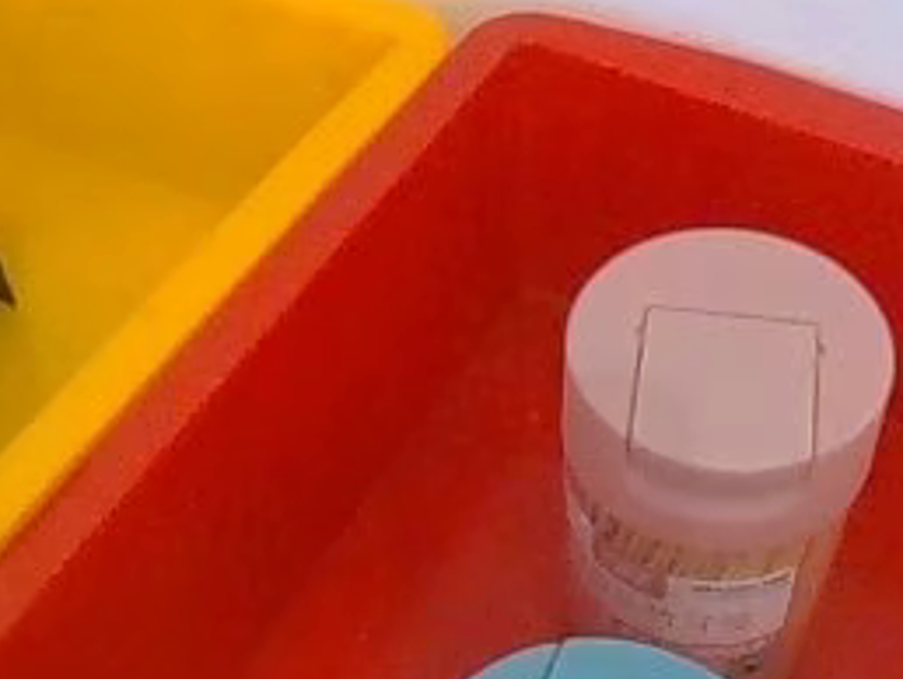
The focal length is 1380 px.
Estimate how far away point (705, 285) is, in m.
0.214
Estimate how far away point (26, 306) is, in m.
0.321
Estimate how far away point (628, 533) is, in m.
0.213
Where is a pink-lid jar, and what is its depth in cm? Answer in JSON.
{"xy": [729, 369], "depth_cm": 20.4}
